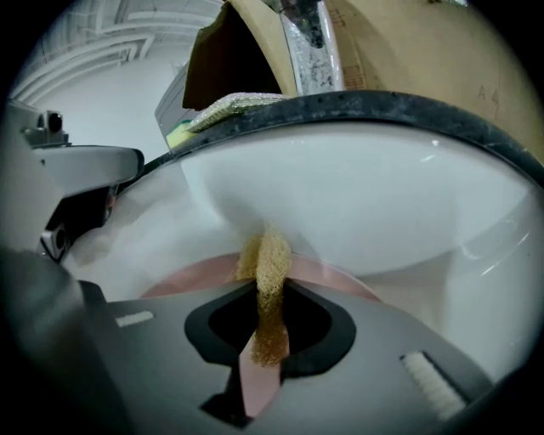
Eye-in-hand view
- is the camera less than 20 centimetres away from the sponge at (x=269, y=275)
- yes
